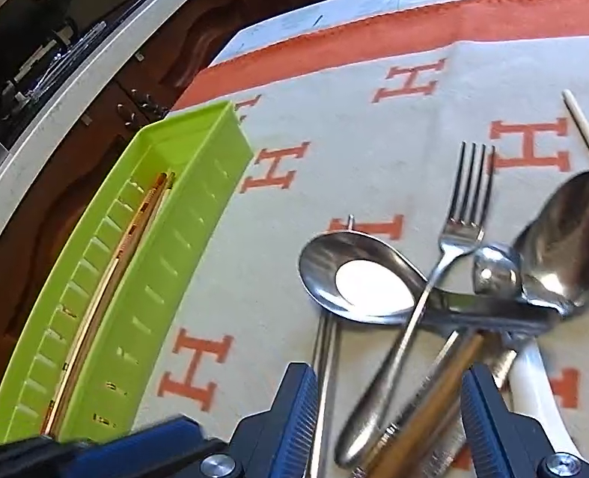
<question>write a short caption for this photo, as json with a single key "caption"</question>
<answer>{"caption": "a gripper above a jumble of cutlery beside a green basket"}</answer>
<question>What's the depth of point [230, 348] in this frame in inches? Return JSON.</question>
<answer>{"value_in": 9.7}</answer>
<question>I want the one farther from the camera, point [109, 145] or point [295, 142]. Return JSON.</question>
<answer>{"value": "point [109, 145]"}</answer>
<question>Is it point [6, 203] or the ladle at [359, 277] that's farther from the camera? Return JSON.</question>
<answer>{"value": "point [6, 203]"}</answer>
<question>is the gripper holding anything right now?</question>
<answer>doesn't look like it</answer>
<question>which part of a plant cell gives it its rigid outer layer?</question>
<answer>the cell wall</answer>
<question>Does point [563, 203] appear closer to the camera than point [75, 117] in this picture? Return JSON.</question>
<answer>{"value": true}</answer>
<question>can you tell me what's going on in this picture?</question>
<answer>a robot gripper is over a table with a pile of metal spoons, a fork and other utensils on a white cloth with red h's, next to a green plastic basket with chopsticks in it.</answer>
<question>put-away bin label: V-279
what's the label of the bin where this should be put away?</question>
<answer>V-279</answer>
